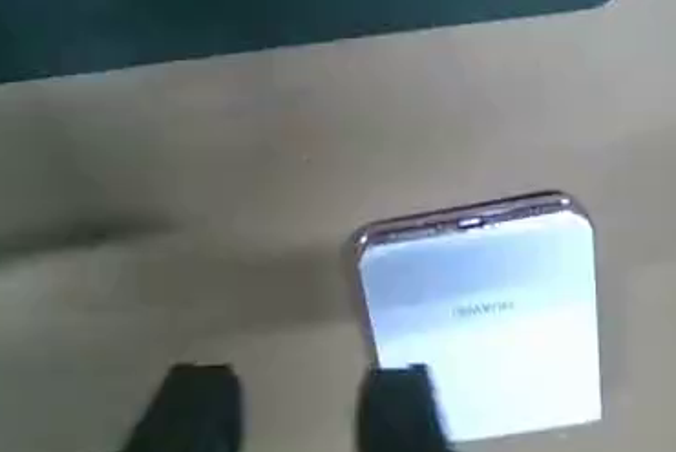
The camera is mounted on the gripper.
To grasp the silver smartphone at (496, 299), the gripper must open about 7.6 cm.
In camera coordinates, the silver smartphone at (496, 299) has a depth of 23.0 cm.
